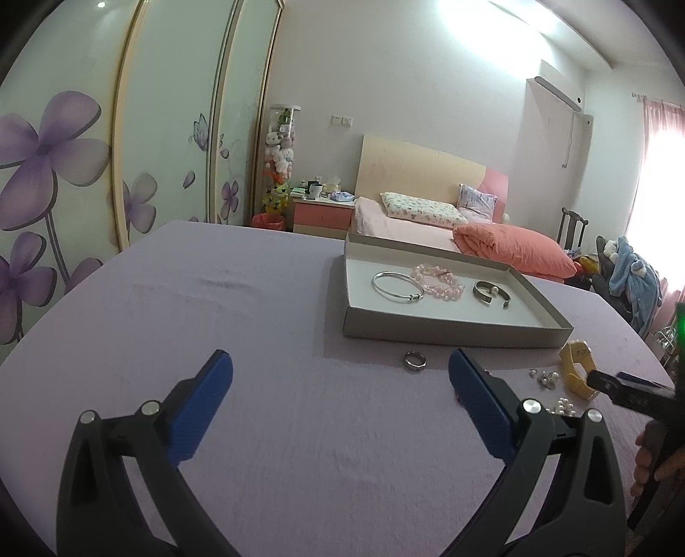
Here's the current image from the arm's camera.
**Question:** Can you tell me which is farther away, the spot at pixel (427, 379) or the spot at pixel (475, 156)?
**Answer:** spot at pixel (475, 156)

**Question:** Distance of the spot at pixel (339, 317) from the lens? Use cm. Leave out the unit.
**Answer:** 28.0

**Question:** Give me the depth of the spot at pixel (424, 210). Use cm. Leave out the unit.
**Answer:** 182.8

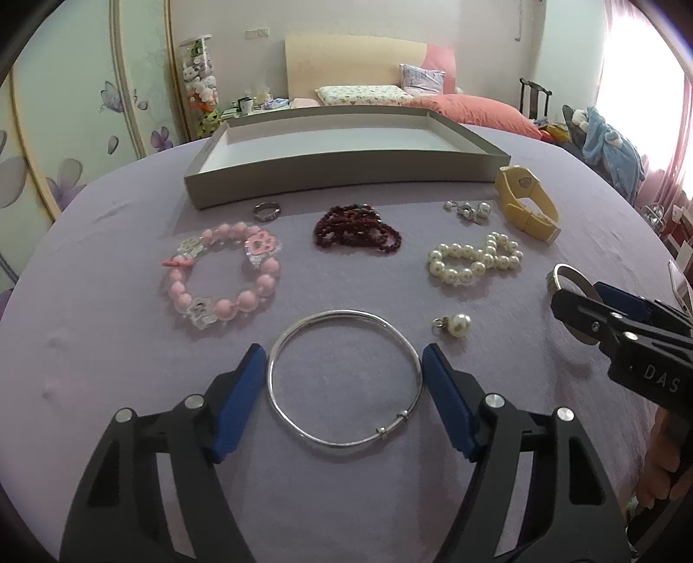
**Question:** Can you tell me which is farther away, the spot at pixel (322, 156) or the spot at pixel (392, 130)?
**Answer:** spot at pixel (392, 130)

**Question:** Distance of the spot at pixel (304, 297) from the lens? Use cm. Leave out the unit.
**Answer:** 14.7

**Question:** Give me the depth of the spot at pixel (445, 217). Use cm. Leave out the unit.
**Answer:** 20.1

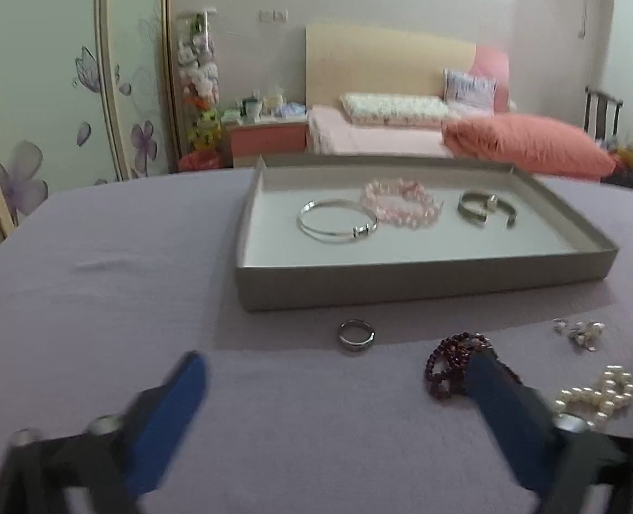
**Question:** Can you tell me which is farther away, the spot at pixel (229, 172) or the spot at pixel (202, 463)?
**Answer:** spot at pixel (229, 172)

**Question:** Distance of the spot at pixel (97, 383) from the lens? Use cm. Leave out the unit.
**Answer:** 16.3

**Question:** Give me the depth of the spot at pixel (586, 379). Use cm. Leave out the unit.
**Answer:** 15.5

